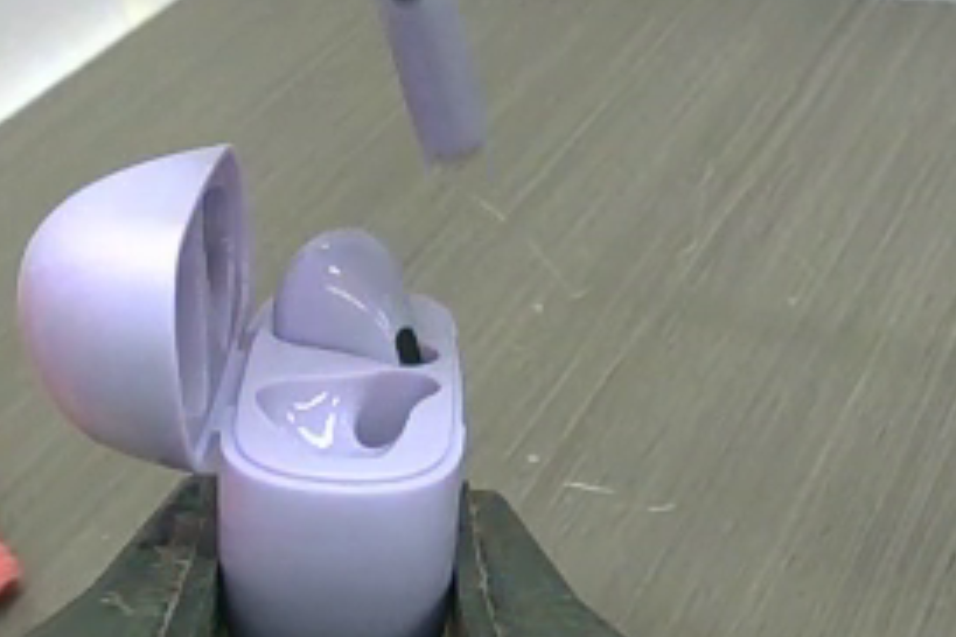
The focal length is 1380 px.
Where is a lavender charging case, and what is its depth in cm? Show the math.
Location: (334, 453)
Edges: (119, 171), (444, 628)
Size in pixels = √((444 - 119)² + (628 - 171)²) = 561 px
Real size ≈ 4.9 cm
Distance = focal length · real size / size in pixels = 1380 · 4.9 / 561 = 12.1 cm
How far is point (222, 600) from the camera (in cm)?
11.8
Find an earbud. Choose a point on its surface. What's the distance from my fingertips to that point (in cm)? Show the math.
Where the fingertips would meet: pixel (326, 511), depth ≈ 14.9 cm
Earbud: pixel (341, 295), depth ≈ 12.8 cm
Ahead = object depth - fingertip depth = 12.8 - 14.9 = -2.1 cm
Right of the fingertips ≈ 0.2 cm
Down from the fingertips ≈ -2.3 cm
Straight-line distance = √(ahead² + right² + down²) = √((-2.1)² + 0.2² + (-2.3)²) = 3.1 cm
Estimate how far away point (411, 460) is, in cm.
10.9
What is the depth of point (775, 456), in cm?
45.5
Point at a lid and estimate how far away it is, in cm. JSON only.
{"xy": [141, 264], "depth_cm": 11.0}
